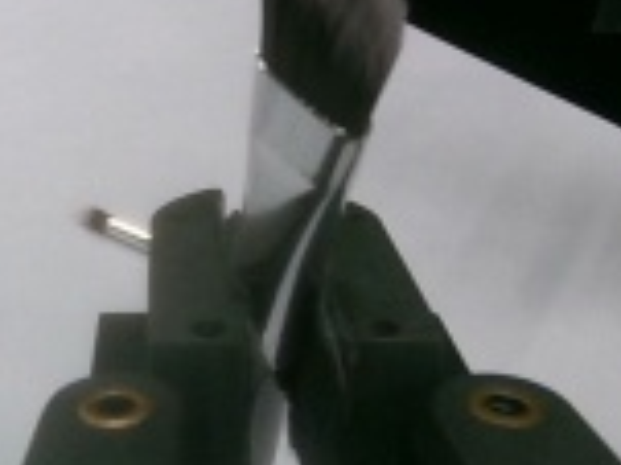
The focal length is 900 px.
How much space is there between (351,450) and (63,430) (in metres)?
0.03

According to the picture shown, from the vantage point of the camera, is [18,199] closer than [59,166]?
Yes

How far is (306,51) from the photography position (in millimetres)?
77

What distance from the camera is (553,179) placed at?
52.1cm

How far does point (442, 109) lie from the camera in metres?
0.55

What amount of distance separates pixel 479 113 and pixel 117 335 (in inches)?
19.30

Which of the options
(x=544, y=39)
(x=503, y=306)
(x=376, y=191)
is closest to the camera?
(x=503, y=306)

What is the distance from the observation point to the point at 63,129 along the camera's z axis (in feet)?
1.33

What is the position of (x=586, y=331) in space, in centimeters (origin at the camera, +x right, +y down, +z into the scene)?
(12.1, 4.4, 42.2)

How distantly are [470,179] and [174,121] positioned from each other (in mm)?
162

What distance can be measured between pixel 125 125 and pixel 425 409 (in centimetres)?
37.0

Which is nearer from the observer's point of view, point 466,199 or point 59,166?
point 59,166

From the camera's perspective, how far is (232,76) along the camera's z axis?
49.7cm

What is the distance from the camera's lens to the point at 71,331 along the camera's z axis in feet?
1.03

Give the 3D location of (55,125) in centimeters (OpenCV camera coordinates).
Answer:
(-12.0, -5.0, 40.6)

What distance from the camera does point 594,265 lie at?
1.533 ft

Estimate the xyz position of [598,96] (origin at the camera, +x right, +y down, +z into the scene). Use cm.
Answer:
(32.4, -15.7, 107.9)

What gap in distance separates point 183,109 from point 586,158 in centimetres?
24.7

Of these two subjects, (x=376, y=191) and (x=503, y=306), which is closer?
(x=503, y=306)

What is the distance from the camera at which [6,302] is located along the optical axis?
1.031 feet

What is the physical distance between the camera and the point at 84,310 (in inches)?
12.77

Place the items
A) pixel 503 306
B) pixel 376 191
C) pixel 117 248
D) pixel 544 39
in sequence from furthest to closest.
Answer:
pixel 544 39 > pixel 376 191 > pixel 503 306 > pixel 117 248

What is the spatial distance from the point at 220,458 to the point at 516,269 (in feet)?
1.24
